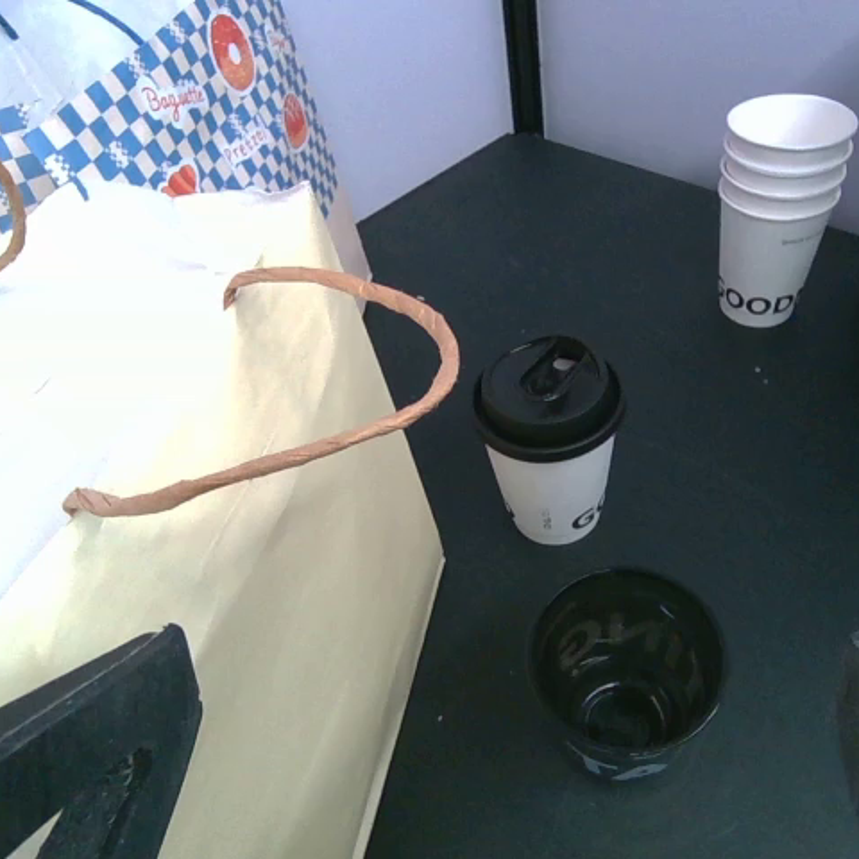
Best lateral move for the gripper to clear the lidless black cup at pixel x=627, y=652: left.
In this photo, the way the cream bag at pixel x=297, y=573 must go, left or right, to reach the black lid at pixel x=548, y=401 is right.
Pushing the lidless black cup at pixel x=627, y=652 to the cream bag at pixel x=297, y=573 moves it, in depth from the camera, closer
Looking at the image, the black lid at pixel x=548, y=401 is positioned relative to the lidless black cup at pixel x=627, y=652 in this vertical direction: up.
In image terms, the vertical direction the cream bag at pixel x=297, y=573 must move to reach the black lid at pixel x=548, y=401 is up.
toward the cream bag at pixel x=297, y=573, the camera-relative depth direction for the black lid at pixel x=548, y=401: closer
